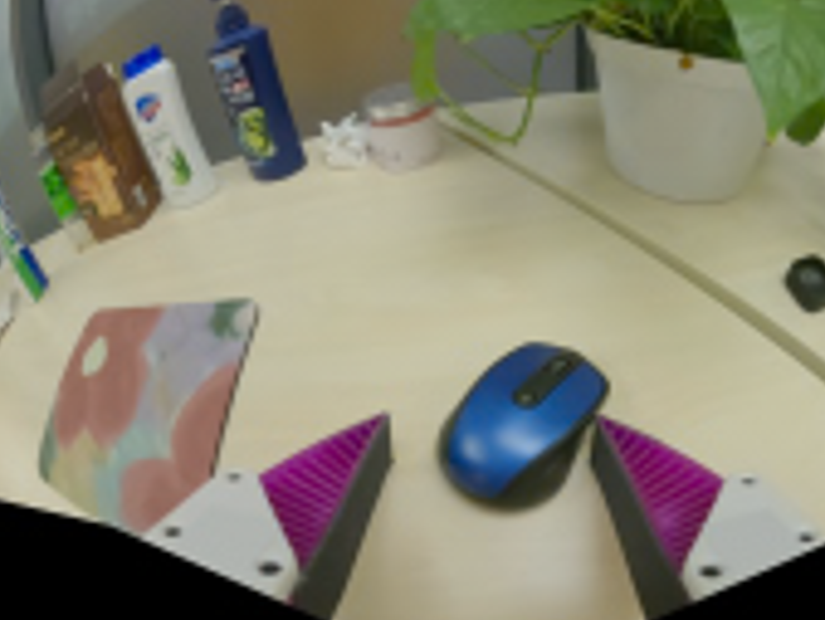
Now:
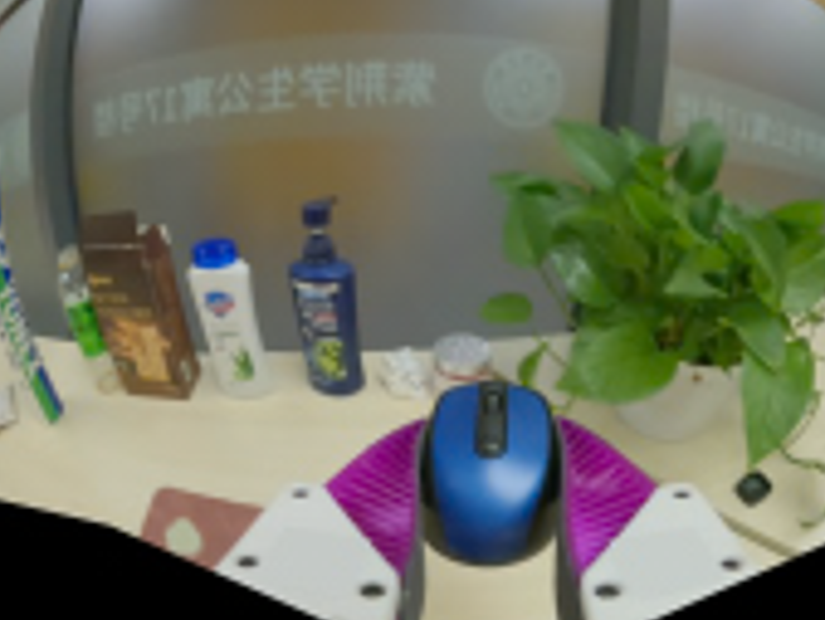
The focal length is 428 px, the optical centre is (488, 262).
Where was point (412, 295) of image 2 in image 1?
[380, 74]
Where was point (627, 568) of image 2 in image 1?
on the gripper
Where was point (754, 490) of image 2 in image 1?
[814, 286]
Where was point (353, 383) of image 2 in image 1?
[292, 162]
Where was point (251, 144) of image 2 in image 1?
out of view
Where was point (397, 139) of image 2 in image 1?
out of view
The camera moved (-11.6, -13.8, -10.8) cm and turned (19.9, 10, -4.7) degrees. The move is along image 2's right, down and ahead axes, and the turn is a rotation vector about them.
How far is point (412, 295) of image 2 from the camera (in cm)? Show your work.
In image 1: (380, 74)
Lens distortion: too large to triangulate
Depth by eye ≈ 68.8 cm
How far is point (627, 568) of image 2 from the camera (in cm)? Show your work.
In image 1: it moves with the camera, so can't triangulate
Depth by eye ≈ 6.6 cm
